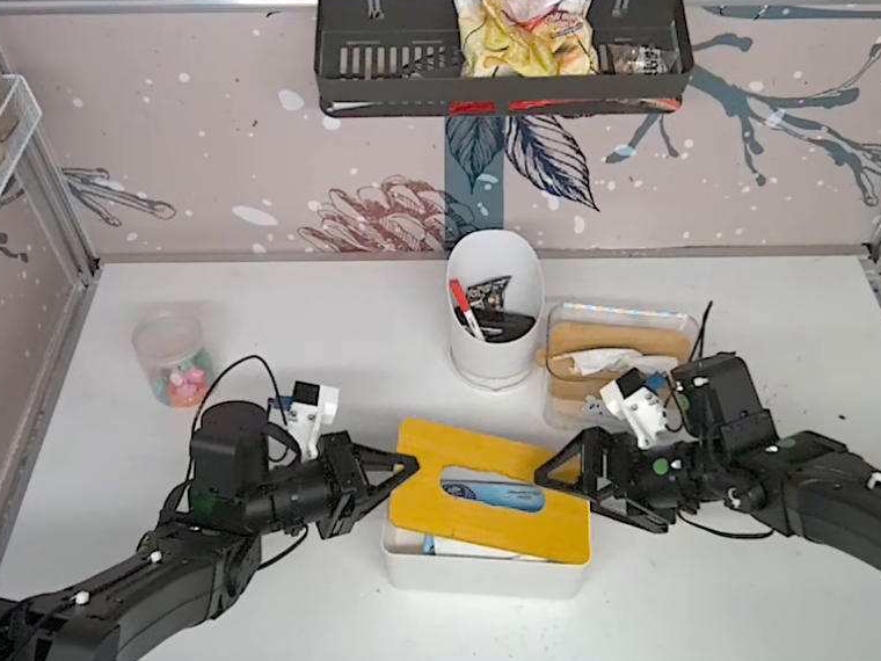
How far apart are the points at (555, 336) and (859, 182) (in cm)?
54.6
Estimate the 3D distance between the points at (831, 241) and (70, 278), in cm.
115.0
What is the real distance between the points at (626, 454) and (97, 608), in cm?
47.2
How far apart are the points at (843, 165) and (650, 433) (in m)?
0.627
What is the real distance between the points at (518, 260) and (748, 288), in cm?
40.1
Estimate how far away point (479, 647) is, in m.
0.872
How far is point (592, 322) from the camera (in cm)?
105.4
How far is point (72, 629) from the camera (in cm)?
46.9
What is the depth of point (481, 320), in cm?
104.0
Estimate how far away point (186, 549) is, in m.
0.656
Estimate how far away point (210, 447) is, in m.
0.688
